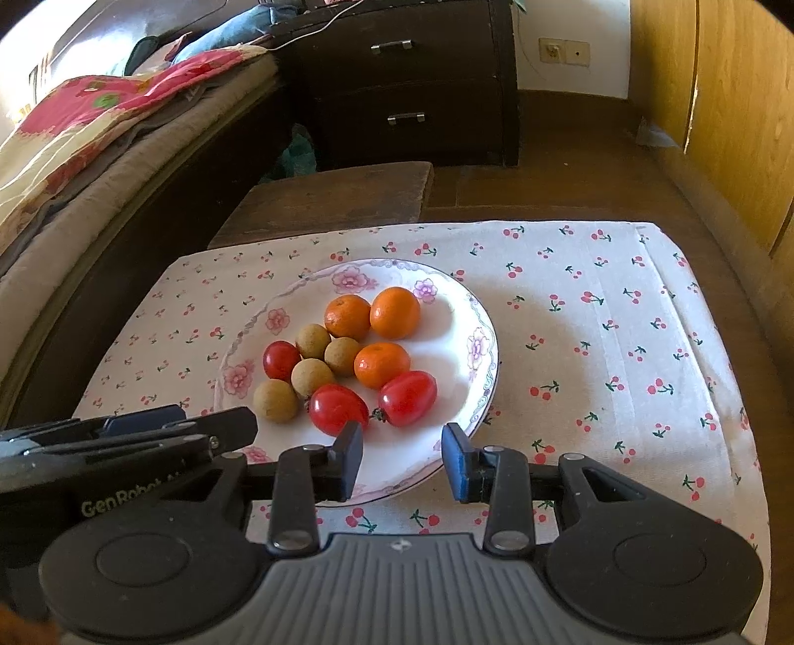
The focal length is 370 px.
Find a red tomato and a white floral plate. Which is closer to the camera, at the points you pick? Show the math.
Red tomato: at (335, 404), depth ≈ 20.4 cm
White floral plate: at (453, 343), depth ≈ 23.7 cm
Depths: 20.4 < 23.7
Closer: red tomato
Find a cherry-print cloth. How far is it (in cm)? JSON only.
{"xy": [616, 368], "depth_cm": 21.3}
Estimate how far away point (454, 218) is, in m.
0.749
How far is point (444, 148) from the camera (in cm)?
82.0
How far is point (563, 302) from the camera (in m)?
0.254
